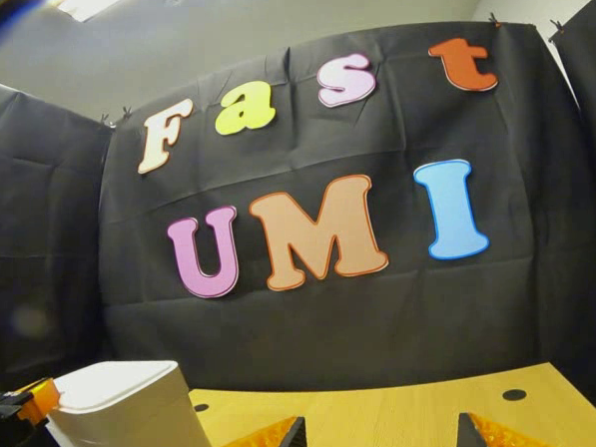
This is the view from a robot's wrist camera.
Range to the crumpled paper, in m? I can't spot any crumpled paper.
Point to the bin. (126, 416)
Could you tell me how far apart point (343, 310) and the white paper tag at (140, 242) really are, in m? I don't see any white paper tag in this image.
